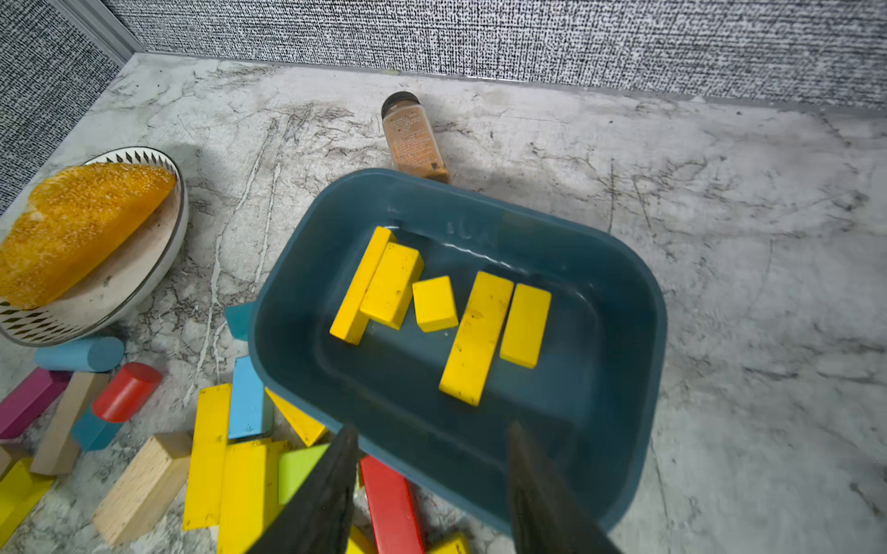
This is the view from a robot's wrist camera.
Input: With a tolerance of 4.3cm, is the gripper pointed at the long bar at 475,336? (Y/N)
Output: N
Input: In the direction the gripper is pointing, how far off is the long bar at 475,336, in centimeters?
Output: About 12.4cm along the axis.
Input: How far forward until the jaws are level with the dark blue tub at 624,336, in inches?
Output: I'd say 3.9in.
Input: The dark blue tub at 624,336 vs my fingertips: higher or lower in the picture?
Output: In the picture, the dark blue tub at 624,336 appears higher than the fingertips.
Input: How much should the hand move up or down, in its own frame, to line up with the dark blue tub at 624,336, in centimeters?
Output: Move the gripper 3.7cm down.
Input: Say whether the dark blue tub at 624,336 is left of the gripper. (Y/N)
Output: N
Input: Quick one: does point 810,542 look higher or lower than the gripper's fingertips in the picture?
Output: In the picture, point 810,542 appears lower than the gripper's fingertips.
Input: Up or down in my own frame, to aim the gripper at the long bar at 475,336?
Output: Move down.
